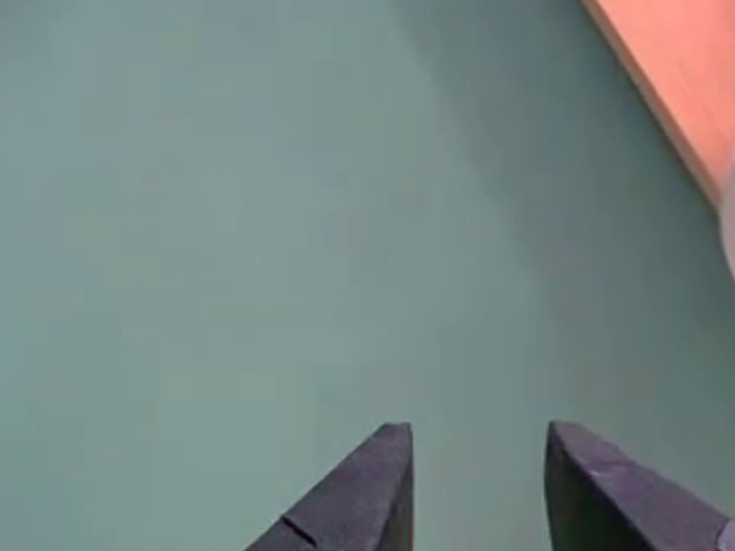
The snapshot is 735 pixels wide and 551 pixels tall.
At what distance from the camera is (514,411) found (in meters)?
0.28

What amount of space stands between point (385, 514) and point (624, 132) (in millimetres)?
264

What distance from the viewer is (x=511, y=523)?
0.26 m

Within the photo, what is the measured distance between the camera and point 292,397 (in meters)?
0.30

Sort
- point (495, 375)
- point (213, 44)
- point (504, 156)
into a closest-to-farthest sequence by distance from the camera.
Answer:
point (495, 375)
point (504, 156)
point (213, 44)

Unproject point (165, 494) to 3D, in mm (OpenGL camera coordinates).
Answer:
(-77, -85, -300)

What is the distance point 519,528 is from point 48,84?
0.975 feet

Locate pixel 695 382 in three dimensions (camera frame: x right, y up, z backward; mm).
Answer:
(116, -38, -265)

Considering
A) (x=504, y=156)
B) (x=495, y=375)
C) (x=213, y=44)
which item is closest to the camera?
(x=495, y=375)

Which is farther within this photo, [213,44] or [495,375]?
[213,44]

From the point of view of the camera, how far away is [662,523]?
0.235 feet

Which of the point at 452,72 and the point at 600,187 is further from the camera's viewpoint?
the point at 452,72

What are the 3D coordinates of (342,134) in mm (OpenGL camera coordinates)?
(-10, 59, -337)

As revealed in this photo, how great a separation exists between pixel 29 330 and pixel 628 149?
0.26m

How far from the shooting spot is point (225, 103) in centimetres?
35.7

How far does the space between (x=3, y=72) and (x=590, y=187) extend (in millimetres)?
286

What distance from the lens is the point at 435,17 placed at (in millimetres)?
346

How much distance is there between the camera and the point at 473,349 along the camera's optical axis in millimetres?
290

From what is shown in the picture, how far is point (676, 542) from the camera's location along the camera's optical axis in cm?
6.8

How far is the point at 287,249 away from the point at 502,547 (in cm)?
14.5

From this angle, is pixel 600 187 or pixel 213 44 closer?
pixel 600 187

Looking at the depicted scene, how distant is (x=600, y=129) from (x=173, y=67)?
0.641ft

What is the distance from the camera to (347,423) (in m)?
0.29
